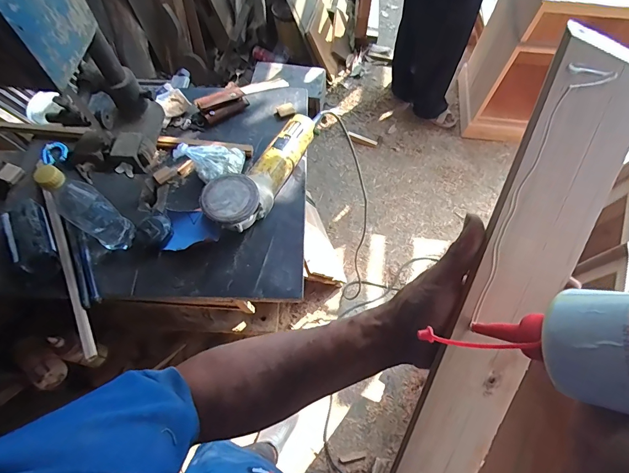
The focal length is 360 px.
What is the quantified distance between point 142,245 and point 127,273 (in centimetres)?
5.7

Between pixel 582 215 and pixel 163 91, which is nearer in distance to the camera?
pixel 582 215

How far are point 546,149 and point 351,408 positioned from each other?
4.248 ft

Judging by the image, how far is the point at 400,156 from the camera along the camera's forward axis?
1.846 meters

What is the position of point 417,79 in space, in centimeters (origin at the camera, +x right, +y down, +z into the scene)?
(51.3, -77.9, 176.7)

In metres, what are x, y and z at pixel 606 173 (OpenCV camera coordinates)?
(0.218, -0.047, 0.265)

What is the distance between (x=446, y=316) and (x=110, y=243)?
23.63 inches

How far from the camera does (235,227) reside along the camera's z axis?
60.7 centimetres

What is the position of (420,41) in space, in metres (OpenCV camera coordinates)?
(0.484, -0.893, 1.631)

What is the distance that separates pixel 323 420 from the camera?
4.318ft

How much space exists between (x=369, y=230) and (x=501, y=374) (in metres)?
1.364

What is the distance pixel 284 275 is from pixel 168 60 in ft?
6.295

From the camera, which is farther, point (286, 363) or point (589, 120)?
point (286, 363)

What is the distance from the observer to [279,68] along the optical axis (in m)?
1.806

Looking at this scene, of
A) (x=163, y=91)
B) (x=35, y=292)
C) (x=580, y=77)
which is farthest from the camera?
(x=163, y=91)

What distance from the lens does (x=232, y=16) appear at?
1.931 metres

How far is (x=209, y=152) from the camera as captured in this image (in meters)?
0.687

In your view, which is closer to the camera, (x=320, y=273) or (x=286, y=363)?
(x=286, y=363)

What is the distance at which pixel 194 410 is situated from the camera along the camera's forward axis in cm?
30.8

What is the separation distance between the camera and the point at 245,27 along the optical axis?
188.9 cm

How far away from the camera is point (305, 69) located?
178.8cm

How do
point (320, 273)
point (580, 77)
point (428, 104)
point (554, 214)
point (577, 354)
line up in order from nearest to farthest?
point (577, 354), point (580, 77), point (554, 214), point (320, 273), point (428, 104)

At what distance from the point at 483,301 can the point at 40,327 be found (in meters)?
1.373
